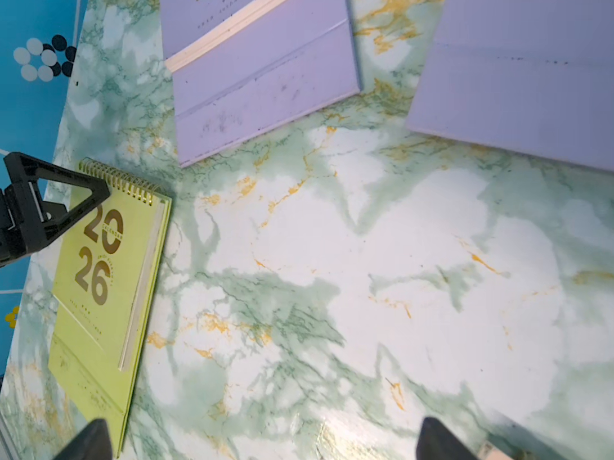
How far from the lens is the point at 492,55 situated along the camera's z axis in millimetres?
182

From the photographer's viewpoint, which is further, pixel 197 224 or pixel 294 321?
pixel 197 224

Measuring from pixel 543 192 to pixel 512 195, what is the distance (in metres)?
0.01

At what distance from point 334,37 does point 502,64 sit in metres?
0.09

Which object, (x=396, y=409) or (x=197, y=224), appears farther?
(x=197, y=224)

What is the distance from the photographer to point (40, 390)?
1.269 ft

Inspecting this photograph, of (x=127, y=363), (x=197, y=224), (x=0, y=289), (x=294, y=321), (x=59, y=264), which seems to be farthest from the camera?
(x=0, y=289)

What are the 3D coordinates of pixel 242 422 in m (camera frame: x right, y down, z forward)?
(-0.043, 0.116, 0.241)

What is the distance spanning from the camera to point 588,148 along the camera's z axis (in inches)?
6.46

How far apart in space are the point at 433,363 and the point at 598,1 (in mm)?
155

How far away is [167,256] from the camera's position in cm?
29.1

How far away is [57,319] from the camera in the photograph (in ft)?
1.23

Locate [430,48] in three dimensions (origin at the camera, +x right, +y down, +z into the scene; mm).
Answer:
(60, -86, 201)

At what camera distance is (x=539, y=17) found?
175 mm

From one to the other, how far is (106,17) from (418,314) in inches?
16.14

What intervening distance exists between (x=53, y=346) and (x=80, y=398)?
0.07 meters

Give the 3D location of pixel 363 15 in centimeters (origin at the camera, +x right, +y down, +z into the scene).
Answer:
(3.0, -11.4, 22.0)

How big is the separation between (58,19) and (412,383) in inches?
19.74

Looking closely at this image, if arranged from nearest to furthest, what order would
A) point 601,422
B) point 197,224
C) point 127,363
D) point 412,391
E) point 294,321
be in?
1. point 601,422
2. point 412,391
3. point 294,321
4. point 197,224
5. point 127,363

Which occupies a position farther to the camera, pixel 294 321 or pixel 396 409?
pixel 294 321

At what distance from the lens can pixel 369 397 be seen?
0.663 feet

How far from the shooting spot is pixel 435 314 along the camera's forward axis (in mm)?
190

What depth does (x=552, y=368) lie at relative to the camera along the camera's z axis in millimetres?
168
